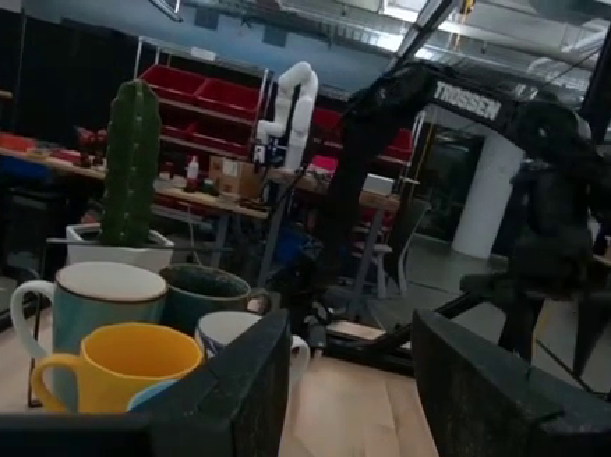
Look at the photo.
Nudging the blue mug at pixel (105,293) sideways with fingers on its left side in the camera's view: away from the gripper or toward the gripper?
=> Toward the gripper
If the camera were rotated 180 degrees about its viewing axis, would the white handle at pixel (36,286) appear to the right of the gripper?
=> Yes
